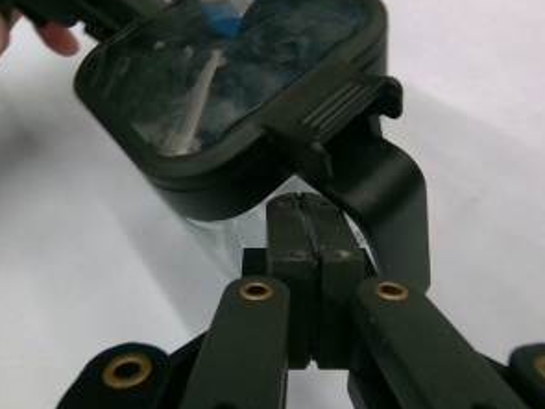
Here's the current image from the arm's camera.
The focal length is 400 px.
The z-distance from the camera to the spot at pixel 394,211 is 0.080 m.
From the lens, the spot at pixel 368,265 is about 0.080 m away.
Measured point to point, the spot at pixel 470,174 and the spot at pixel 407,302 are 0.117 m apart.
The spot at pixel 407,302 sits 0.067 m from the camera.
Relative to the camera, the spot at pixel 464,65 sits at a depth of 0.198 m.
The 3D distance between the spot at pixel 394,211 and the spot at pixel 366,337 comes to 0.027 m.
Measured from the camera, the spot at pixel 366,337 is 0.065 m away.
